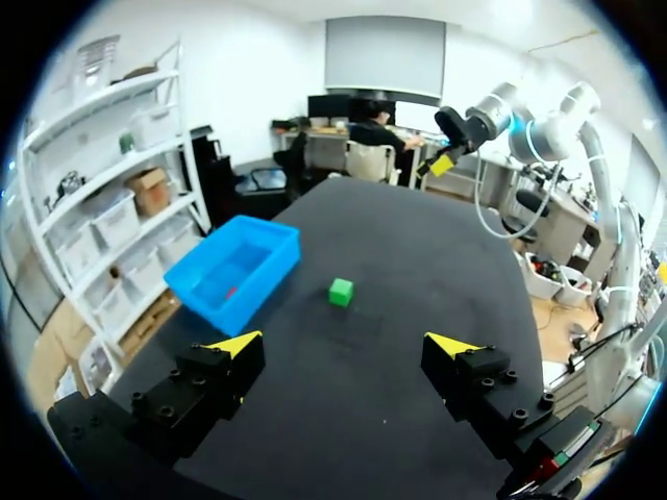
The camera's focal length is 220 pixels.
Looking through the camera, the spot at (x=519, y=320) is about 0.324 m away.
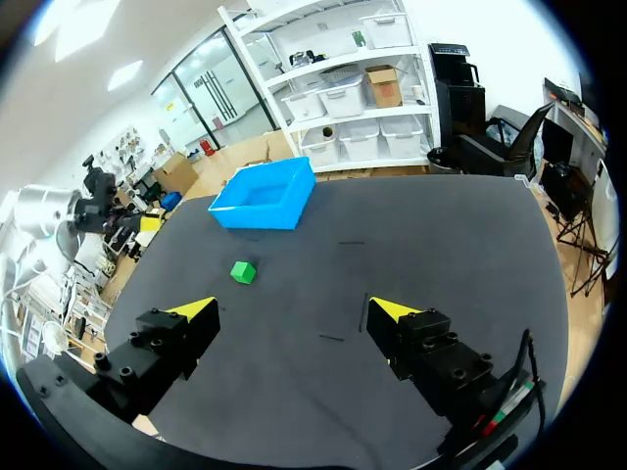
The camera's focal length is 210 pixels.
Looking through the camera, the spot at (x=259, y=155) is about 2.729 m away.
